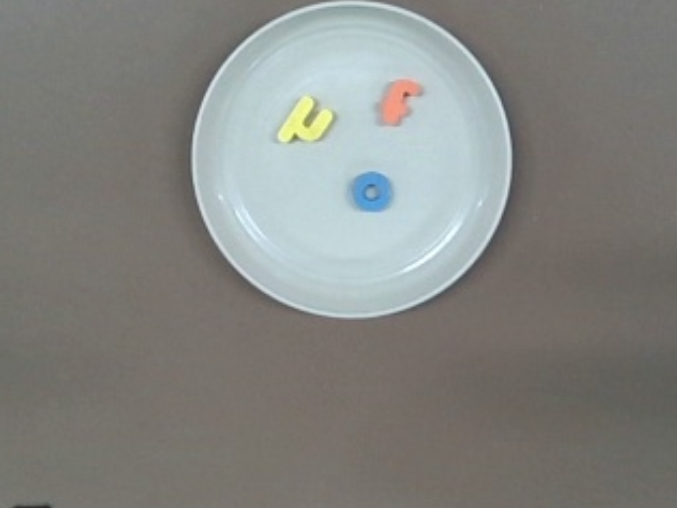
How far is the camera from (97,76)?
53.1cm

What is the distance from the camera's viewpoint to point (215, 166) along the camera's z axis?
1.732ft

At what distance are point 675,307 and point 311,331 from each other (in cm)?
24.5

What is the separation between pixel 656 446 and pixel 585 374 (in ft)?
0.248

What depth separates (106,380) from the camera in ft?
1.911

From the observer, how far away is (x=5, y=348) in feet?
1.902

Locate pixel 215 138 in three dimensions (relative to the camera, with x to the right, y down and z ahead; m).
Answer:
(-0.077, -0.073, 0.522)

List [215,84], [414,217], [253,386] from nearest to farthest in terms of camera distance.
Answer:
[215,84] → [414,217] → [253,386]

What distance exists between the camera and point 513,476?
0.586 metres

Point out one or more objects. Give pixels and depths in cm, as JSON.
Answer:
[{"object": "beige plate", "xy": [316, 258], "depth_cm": 54.8}]

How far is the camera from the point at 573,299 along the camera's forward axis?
0.553 metres

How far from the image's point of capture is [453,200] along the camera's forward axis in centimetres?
53.3

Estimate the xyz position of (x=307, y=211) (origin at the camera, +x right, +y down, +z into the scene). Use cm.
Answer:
(-2.0, -2.8, 54.2)

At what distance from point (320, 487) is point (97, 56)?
33.1 centimetres

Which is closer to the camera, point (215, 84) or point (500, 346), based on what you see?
point (215, 84)

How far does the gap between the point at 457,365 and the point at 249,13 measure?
0.884ft

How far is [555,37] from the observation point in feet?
1.680

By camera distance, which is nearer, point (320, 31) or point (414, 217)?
point (320, 31)
